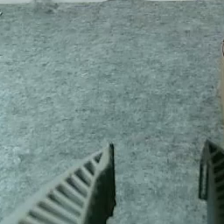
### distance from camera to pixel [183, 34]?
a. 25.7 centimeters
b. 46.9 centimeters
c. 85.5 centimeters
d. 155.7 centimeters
b

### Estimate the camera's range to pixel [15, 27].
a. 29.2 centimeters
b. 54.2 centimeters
b

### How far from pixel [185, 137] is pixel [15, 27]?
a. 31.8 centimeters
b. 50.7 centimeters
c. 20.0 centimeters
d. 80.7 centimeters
a

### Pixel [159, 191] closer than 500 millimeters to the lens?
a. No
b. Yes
b

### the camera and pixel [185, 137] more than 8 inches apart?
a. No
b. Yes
b

